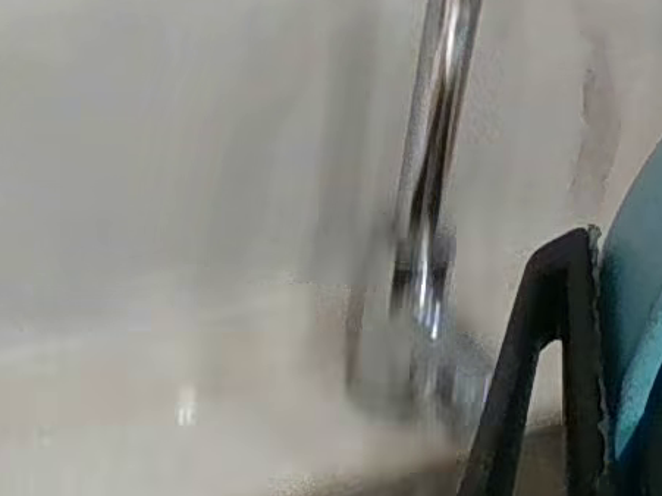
Q1. I want to know how far point x=172, y=339 is from the camera.
(1) 59.3 centimeters
(2) 35.5 centimeters
(3) 21.3 centimeters
A1. (1) 59.3 centimeters

Q2. how far away is point x=172, y=339 from point x=188, y=386
(1) 13.5 centimeters
(2) 6.4 centimeters
(3) 28.4 centimeters
(4) 3.1 centimeters
A2. (4) 3.1 centimeters

Q3. Is point x=175, y=401 at less than 34 centimeters from the camera?
(1) No
(2) Yes
A3. (1) No

Q4. How far off is point x=238, y=342 from point x=175, y=401?
(1) 5.2 centimeters
(2) 1.8 centimeters
(3) 2.5 centimeters
(4) 3.6 centimeters
A4. (1) 5.2 centimeters

Q5. If I'm looking through this camera, how far away is point x=188, y=386?
(1) 59.8 centimeters
(2) 38.9 centimeters
A5. (1) 59.8 centimeters

Q6. So how far away from us is point x=66, y=402 in this picture?
(1) 5.5 centimeters
(2) 26.3 centimeters
(3) 12.0 centimeters
(4) 57.3 centimeters
A6. (4) 57.3 centimeters

